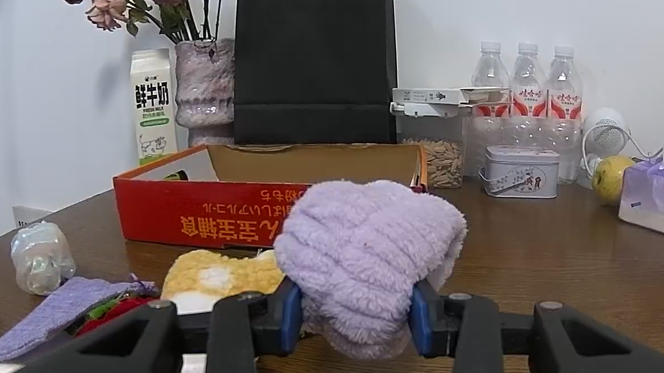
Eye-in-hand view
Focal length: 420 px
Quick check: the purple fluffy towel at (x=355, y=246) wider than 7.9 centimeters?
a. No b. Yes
a
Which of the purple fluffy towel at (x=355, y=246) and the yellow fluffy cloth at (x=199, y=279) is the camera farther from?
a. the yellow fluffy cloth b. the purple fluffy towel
a
